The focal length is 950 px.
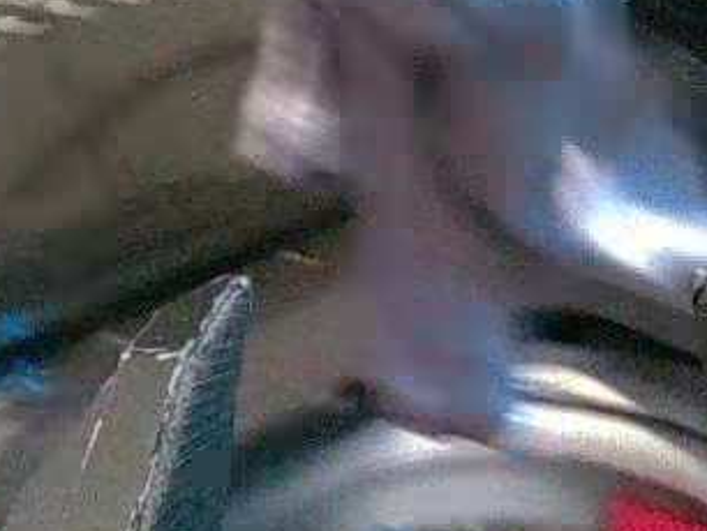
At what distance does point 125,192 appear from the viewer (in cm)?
41.8

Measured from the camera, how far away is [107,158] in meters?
0.410

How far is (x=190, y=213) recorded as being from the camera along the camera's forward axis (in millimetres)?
431

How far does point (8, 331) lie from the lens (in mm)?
405

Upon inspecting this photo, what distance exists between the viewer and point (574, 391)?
18.30 inches

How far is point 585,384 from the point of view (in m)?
0.462

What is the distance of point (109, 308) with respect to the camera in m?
0.415

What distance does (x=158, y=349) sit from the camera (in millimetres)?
89

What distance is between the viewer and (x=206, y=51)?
16.46 inches
